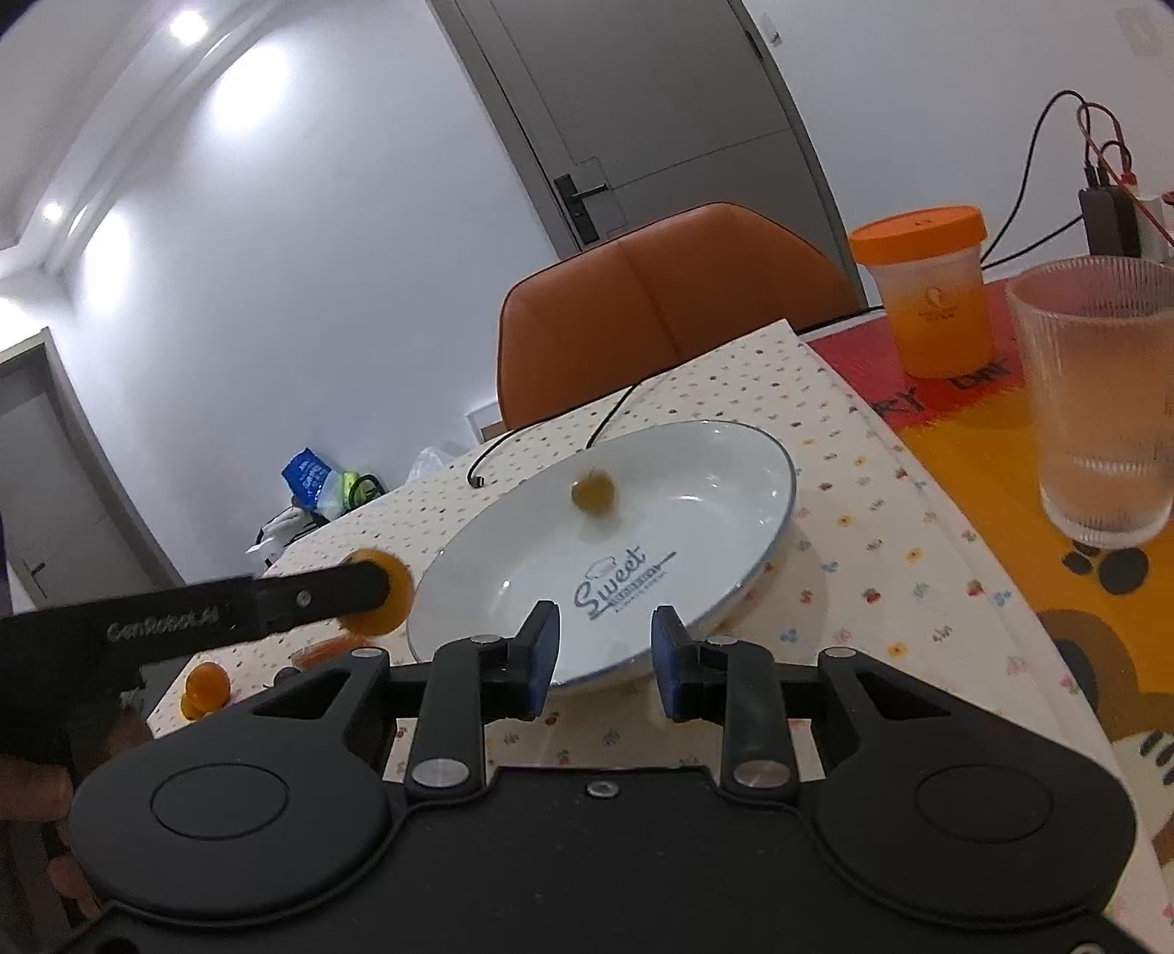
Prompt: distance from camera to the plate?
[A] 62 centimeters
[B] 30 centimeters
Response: [B] 30 centimeters

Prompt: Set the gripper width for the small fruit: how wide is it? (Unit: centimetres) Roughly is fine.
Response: 3 centimeters

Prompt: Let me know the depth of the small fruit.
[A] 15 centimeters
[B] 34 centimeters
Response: [B] 34 centimeters

